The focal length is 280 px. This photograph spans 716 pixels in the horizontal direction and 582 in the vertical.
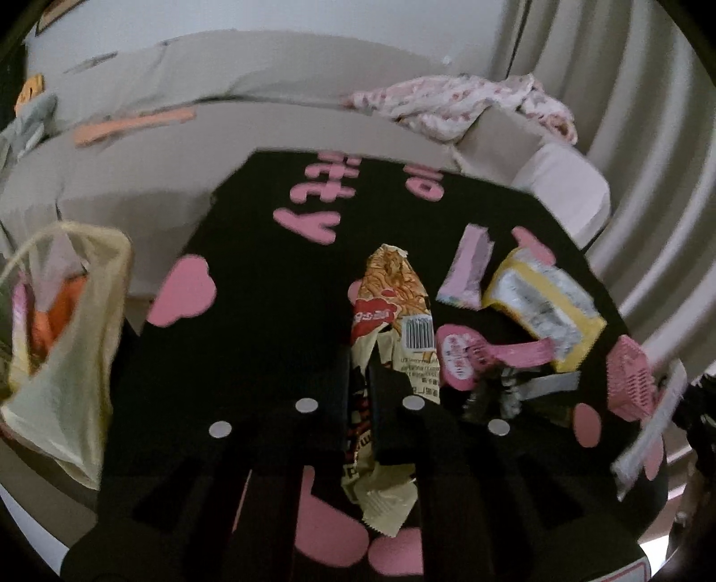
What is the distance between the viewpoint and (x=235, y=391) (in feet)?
0.483

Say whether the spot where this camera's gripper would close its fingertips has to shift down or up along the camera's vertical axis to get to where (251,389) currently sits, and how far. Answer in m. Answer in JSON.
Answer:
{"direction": "down", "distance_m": 0.028}

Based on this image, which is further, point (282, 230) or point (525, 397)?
point (282, 230)

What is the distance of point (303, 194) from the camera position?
30.3 cm

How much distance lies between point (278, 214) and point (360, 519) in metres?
0.270

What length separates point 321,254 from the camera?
23.9cm

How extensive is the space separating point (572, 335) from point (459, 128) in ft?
2.371

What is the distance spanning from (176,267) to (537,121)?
3.008 ft

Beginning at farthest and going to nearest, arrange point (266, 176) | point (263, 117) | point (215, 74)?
1. point (215, 74)
2. point (263, 117)
3. point (266, 176)

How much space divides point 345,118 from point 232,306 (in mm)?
692

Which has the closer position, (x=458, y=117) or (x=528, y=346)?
(x=528, y=346)

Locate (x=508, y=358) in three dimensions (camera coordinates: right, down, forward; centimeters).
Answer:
(10.8, 5.2, 16.8)

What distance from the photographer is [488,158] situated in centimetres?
59.9

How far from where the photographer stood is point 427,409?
0.257 ft

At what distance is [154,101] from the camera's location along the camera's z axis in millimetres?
639

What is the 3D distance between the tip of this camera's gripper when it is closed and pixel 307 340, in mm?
59

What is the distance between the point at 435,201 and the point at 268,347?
276mm

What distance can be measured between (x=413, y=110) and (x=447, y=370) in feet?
2.777

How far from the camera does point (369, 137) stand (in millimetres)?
598

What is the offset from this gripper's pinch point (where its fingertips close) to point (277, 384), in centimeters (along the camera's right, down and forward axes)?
(-4.7, 2.5, 2.5)

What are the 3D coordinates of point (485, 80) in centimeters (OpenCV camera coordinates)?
(41.6, -65.5, 62.3)

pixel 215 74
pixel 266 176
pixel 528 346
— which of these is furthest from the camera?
pixel 215 74

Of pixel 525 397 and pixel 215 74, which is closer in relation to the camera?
pixel 525 397

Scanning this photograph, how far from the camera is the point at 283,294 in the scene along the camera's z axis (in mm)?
203

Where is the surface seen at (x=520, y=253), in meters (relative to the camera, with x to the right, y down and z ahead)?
(0.143, -0.028, 0.208)

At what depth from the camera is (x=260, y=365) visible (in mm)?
162

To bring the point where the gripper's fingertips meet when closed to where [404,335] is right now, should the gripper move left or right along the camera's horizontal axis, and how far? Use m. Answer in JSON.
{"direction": "right", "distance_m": 0.022}
